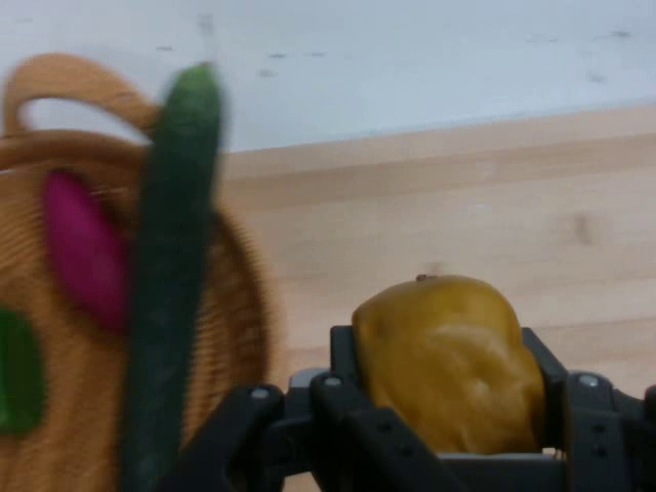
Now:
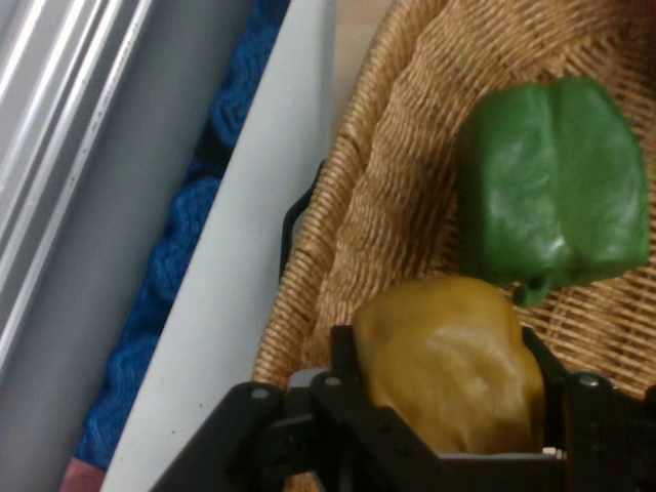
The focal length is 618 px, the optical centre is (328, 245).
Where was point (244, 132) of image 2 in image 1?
out of view
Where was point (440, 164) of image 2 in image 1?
out of view
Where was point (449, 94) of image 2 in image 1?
out of view
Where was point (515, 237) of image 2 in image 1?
out of view
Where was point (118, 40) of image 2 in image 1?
out of view
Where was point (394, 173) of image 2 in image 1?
out of view
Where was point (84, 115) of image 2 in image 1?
out of view
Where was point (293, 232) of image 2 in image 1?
out of view
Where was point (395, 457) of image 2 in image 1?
on the gripper
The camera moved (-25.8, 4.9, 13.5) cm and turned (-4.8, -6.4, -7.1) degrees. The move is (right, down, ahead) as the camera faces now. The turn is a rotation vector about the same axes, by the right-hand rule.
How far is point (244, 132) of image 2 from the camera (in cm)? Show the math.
In image 1: out of view, so can't triangulate
Depth ≈ 33.6 cm
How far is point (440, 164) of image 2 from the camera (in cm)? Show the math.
In image 1: out of view, so can't triangulate
Depth ≈ 27.4 cm
